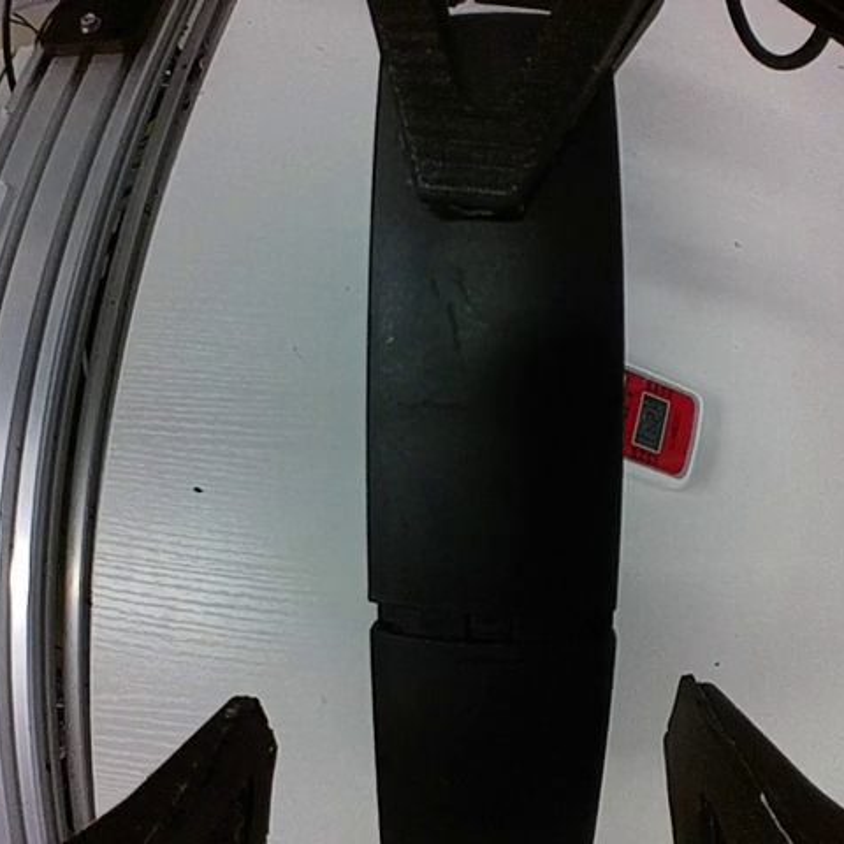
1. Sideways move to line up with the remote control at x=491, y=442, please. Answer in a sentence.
For the fingers to line up with the remote control at x=491, y=442, the hand should shift 4 mm right.
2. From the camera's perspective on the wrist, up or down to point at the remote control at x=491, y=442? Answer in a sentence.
As shown by the wrist cam, the gripper reaches the remote control at x=491, y=442 in aim by moving up.
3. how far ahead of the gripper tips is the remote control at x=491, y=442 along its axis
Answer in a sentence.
Looking down the gripper's axis, the fingertips are behind the remote control at x=491, y=442 by 13 mm.
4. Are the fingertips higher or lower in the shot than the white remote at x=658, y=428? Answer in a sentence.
The fingertips are lower in the shot.
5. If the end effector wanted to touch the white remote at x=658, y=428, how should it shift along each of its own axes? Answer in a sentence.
The TCP reaches the white remote at x=658, y=428 after a tool-frame translation of 95 mm right, 40 mm down and 192 mm forward.
